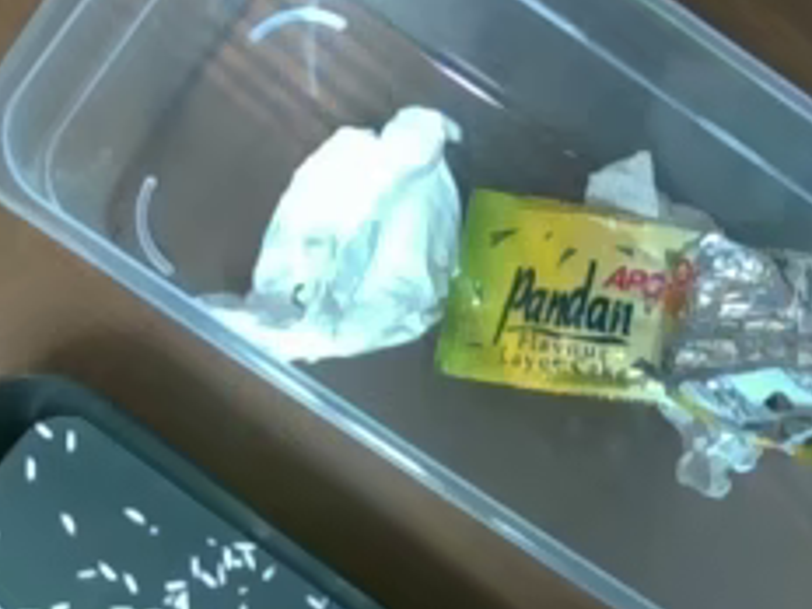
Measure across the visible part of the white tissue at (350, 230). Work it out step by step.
Actual size ~ 5.5 cm
Edge pixels: (289, 187), (443, 297)
Size in pixels = sqrt((443 - 289)**2 + (297 - 187)**2) = 189 px
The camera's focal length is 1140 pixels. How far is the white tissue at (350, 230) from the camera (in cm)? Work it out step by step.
Distance from the camera = focal length * actual size / size in pixels = 1140 * 5.5 / 189 = 33.2 cm
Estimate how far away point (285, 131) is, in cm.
36.5
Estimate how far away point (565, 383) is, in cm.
33.3
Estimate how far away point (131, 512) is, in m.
0.346
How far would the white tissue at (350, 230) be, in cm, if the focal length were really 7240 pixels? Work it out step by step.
Distance from the camera = focal length * actual size / size in pixels = 7240 * 5.5 / 189 = 210.7 cm
